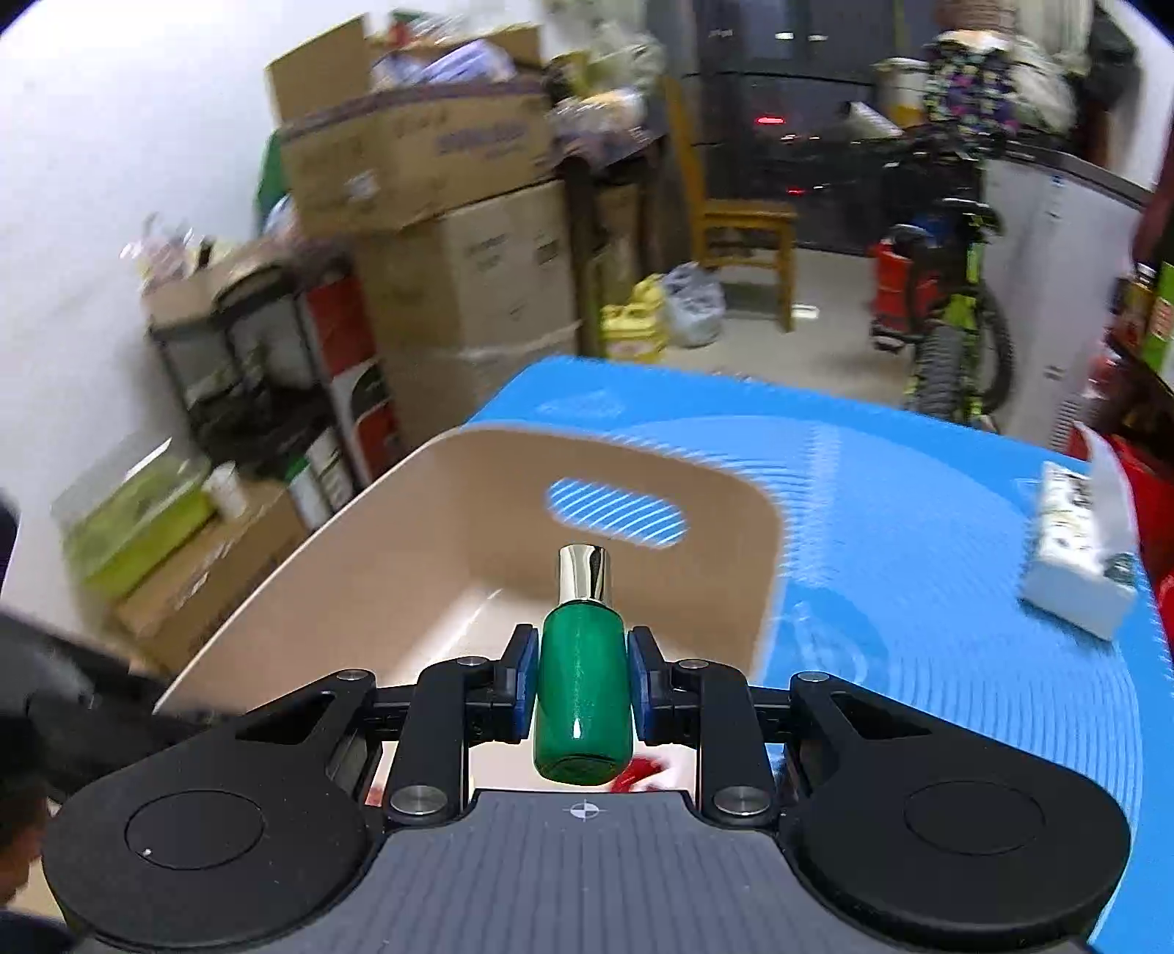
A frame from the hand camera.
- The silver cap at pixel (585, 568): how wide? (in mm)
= 13
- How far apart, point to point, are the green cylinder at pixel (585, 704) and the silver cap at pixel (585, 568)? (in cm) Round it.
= 4
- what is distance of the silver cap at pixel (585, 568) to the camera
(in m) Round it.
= 0.14
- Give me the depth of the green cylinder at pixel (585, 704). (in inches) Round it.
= 4
